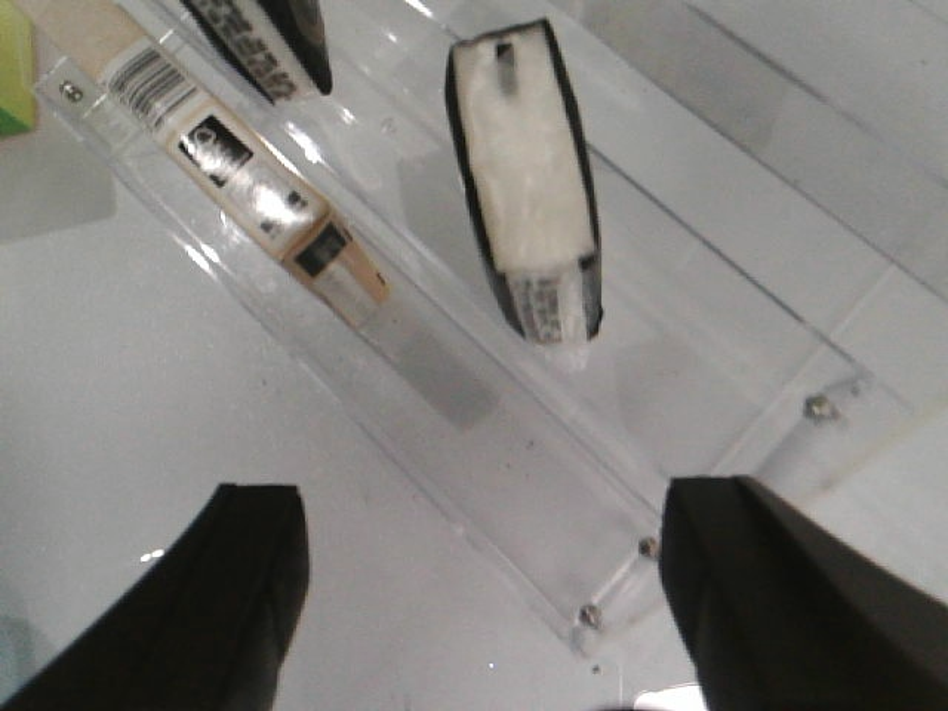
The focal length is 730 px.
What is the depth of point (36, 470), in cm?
31.0
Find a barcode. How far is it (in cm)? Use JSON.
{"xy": [151, 88], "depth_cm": 24.0}
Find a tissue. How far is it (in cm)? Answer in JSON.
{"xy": [526, 178], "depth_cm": 15.2}
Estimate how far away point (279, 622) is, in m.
0.094
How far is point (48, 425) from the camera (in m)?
0.314
